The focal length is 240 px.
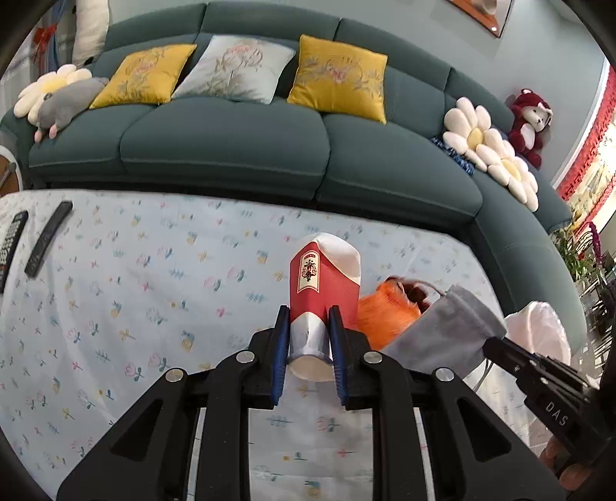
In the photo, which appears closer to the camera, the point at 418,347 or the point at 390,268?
the point at 418,347

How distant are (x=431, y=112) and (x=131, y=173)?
4.699 ft

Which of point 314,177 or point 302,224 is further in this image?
point 314,177

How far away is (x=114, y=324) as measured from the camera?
0.18m

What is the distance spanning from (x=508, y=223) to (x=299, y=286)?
1005 millimetres

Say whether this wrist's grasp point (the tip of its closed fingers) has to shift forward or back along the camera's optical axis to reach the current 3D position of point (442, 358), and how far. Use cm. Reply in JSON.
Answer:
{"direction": "forward", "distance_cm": 2.5}

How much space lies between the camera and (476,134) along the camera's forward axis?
1026mm

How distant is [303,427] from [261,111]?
84.2 centimetres

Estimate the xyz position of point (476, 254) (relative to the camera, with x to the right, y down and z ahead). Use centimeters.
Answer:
(71.7, 1.6, 83.0)

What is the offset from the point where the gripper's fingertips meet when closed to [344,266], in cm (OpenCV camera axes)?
(2.2, -2.5, 1.1)

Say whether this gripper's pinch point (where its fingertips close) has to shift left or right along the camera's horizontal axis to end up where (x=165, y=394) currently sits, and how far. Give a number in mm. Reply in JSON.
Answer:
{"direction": "left", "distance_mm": 43}

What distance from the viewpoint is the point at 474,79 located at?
0.94 m

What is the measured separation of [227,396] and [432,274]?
1.197ft

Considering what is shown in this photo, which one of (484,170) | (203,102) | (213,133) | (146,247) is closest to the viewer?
(146,247)

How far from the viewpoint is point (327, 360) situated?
0.10 meters

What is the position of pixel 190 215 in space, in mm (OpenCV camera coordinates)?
(-168, -51, 306)

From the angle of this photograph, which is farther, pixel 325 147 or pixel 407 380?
pixel 325 147

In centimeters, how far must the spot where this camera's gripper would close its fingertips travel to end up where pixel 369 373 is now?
6.3

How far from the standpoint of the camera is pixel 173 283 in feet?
0.78

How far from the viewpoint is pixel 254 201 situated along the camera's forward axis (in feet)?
2.54

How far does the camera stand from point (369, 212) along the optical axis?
33.34 inches

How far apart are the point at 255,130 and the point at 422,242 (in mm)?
561

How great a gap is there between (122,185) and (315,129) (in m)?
0.71

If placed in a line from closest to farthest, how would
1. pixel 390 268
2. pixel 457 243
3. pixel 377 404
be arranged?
pixel 377 404
pixel 390 268
pixel 457 243

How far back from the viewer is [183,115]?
24.42 inches

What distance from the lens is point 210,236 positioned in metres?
0.29

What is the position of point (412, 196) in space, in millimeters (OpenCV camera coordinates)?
(361, -187, 751)
